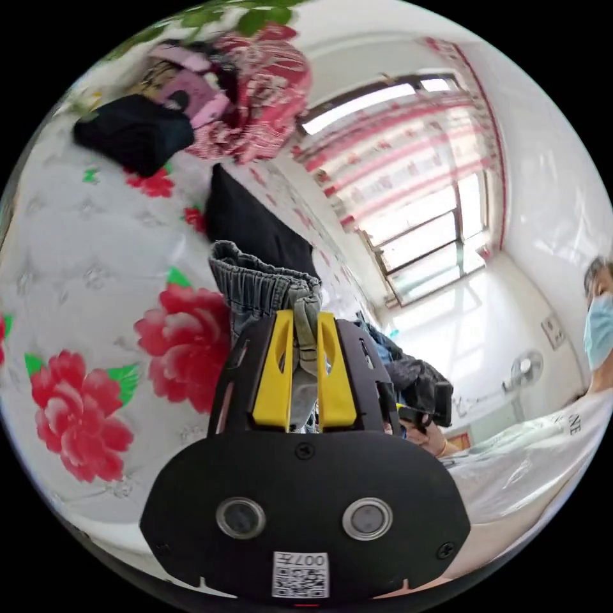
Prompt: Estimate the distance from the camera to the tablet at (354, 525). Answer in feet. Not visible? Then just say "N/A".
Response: N/A

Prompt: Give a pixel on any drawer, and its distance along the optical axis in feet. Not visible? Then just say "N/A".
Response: N/A

